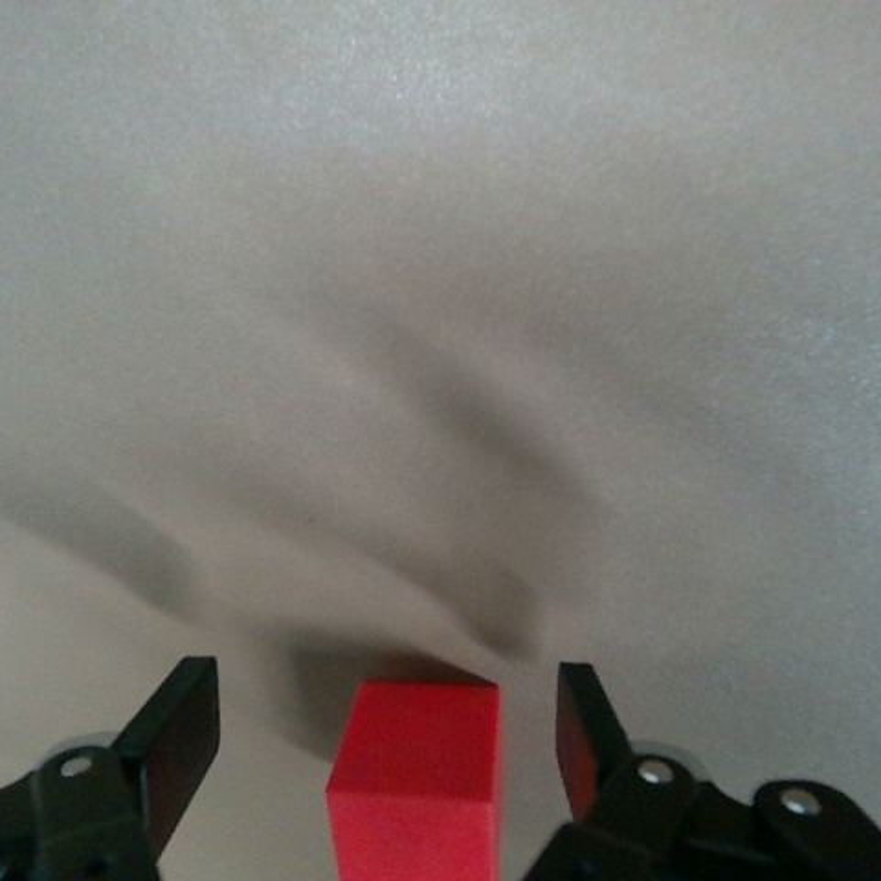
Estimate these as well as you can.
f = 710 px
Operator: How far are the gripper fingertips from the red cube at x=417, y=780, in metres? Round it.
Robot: Estimated at 0.03 metres.
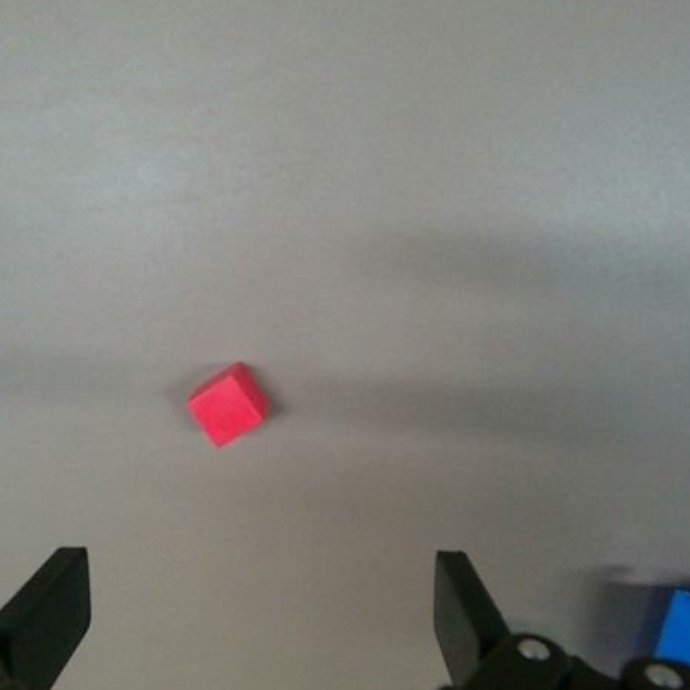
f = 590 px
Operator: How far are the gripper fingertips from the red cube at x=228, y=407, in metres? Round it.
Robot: Estimated at 0.19 metres.
